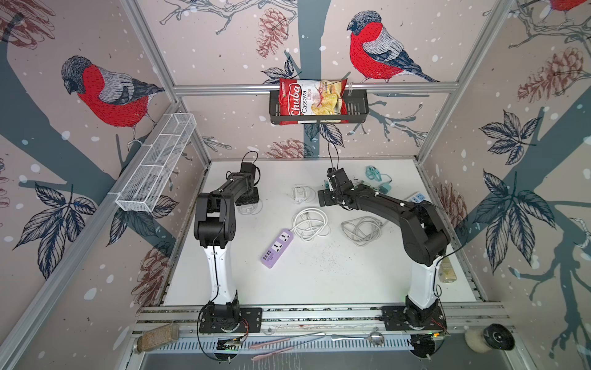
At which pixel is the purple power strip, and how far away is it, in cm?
(277, 249), 87.9 cm
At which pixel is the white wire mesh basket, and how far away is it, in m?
(145, 185), 0.730 m
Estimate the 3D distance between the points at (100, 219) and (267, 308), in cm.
56.8
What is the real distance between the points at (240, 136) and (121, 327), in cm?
87.0
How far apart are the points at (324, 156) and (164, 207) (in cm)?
82.5
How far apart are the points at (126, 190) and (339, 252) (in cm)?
76.3
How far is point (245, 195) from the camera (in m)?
0.889
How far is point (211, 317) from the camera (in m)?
0.652
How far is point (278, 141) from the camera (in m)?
1.216
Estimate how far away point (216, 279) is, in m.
0.615
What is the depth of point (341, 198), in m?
0.744
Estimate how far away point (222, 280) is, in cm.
61.6
